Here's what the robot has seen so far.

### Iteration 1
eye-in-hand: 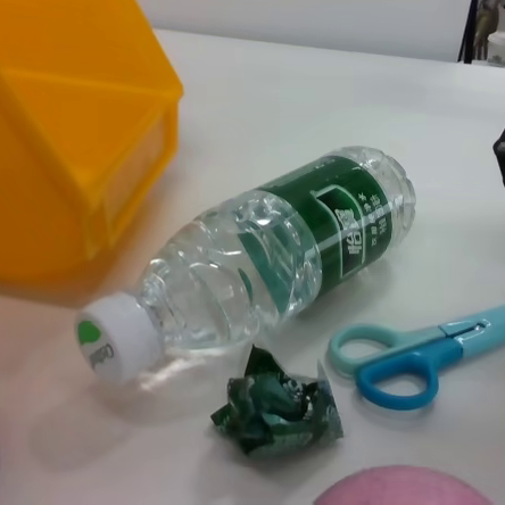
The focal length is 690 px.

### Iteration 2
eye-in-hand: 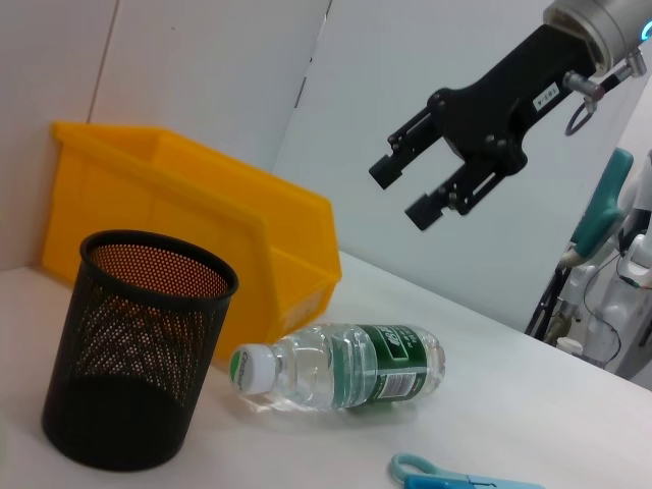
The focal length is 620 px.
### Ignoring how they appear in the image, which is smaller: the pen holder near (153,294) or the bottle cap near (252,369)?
the bottle cap

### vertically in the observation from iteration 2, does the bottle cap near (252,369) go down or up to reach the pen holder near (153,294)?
up

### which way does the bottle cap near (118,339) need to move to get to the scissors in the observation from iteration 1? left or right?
right

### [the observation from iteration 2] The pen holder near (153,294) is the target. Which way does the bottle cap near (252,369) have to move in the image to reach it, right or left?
left

